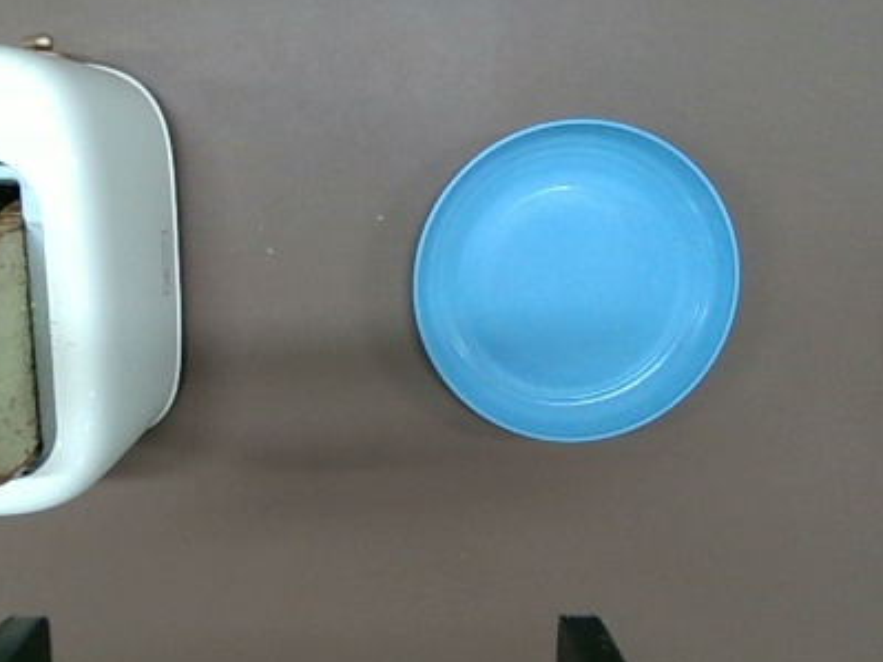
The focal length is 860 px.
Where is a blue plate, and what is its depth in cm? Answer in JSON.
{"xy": [578, 255], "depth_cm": 53.6}
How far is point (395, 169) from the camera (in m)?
0.536
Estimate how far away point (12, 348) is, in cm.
37.3
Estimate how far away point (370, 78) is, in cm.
52.6
